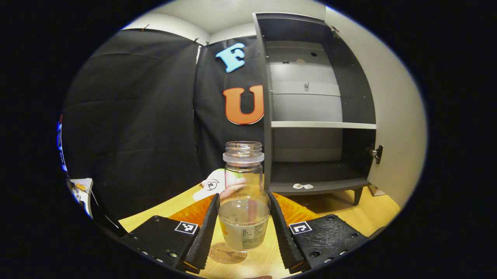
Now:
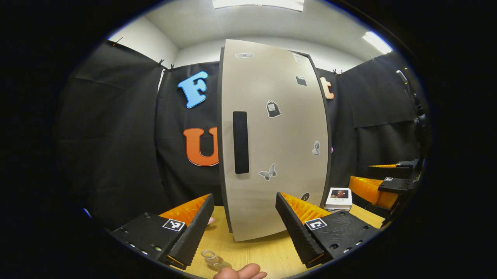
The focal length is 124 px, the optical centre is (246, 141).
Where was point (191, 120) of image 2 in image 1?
[230, 82]
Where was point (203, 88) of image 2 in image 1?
[241, 55]
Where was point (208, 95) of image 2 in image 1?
[247, 60]
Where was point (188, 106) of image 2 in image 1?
[228, 70]
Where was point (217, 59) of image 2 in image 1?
[252, 33]
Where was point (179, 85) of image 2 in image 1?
[217, 55]
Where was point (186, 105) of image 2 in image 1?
[225, 70]
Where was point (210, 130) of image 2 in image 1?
[251, 88]
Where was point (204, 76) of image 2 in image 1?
[240, 46]
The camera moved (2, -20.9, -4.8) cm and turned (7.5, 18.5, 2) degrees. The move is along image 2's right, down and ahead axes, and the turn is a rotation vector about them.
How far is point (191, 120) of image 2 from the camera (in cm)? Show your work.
Same point in image 1: (230, 82)
Lens distortion: too large to triangulate
Depth ≈ 84.9 cm
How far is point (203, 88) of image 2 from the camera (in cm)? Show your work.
Same point in image 1: (241, 55)
Lens distortion: too large to triangulate
Depth ≈ 89.1 cm
